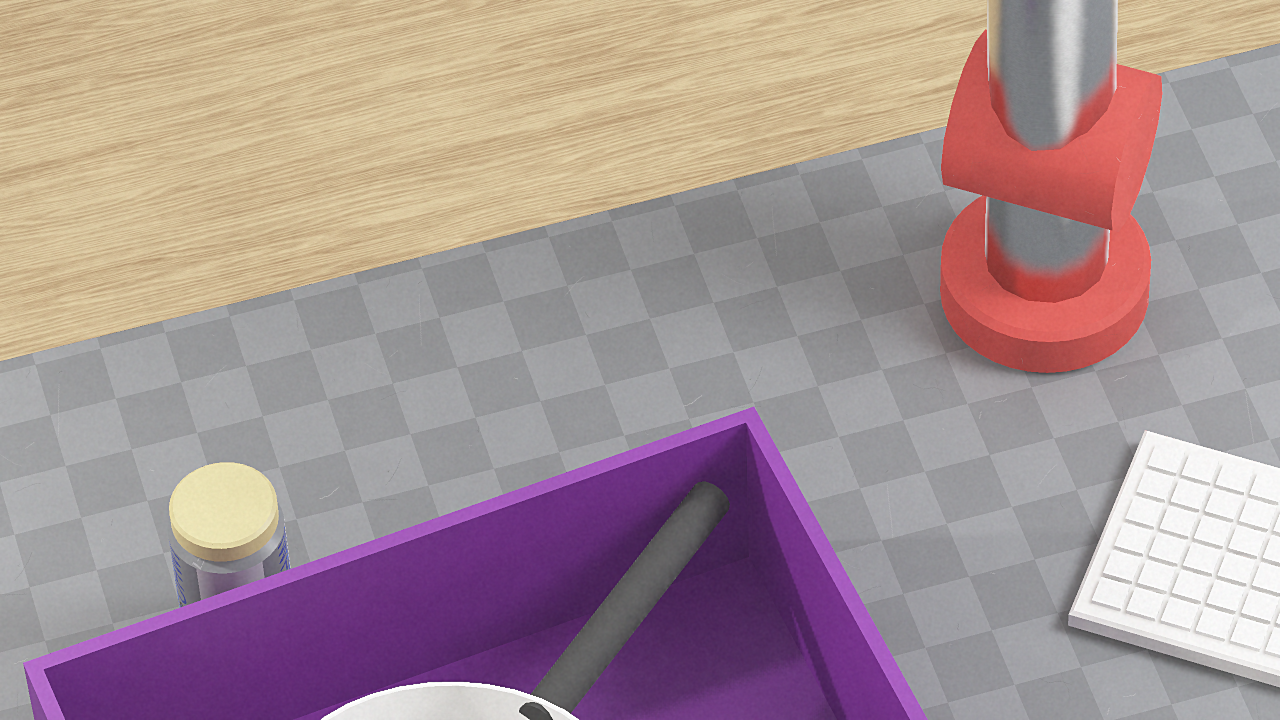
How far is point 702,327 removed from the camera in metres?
3.060

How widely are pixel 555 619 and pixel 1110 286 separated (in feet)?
1.188

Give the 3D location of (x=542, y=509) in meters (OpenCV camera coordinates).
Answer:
(-0.050, 0.077, 2.851)

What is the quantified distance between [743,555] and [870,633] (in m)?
0.187

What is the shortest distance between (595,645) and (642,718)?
0.101 meters

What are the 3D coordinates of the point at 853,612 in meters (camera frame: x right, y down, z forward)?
(0.107, 0.127, 2.789)

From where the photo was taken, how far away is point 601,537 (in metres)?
2.890

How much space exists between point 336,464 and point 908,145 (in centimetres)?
38.5

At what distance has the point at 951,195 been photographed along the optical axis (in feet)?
10.216

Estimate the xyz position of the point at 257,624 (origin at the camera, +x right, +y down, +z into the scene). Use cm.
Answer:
(-19.5, 13.5, 282.6)

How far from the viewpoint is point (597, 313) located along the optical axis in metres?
3.068

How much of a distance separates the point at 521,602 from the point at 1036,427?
0.310 metres

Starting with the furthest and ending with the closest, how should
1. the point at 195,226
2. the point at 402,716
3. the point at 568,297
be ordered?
1. the point at 195,226
2. the point at 568,297
3. the point at 402,716

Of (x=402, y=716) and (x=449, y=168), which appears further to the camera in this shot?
(x=449, y=168)

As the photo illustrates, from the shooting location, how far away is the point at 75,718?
282.3 centimetres

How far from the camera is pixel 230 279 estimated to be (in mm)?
4028

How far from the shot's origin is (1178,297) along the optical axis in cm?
306.4

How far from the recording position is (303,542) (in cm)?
297.6

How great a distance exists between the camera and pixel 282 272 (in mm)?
4030

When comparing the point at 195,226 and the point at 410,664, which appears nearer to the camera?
the point at 410,664

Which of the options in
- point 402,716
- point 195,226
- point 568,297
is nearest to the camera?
point 402,716

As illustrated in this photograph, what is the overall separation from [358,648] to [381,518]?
4.94 inches

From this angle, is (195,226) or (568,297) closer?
(568,297)
